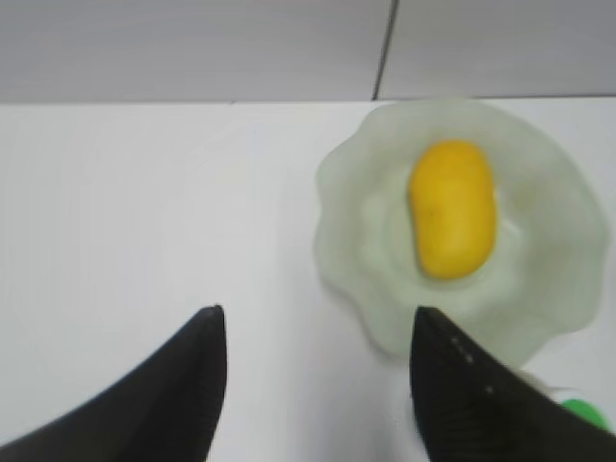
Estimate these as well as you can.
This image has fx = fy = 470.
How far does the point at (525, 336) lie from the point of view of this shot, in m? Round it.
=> 0.32 m, roughly.
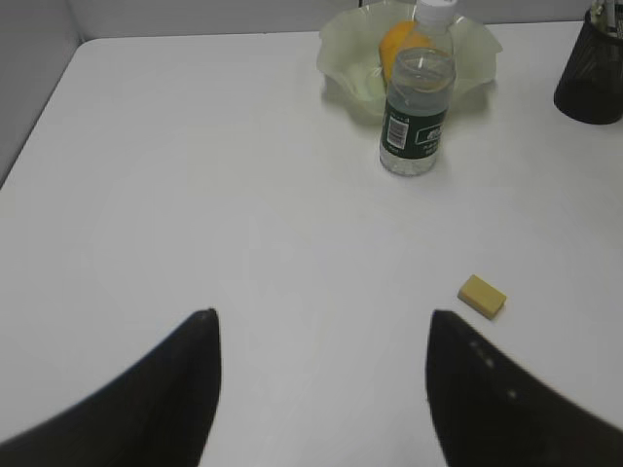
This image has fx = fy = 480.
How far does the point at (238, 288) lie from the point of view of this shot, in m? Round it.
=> 0.40 m, roughly.
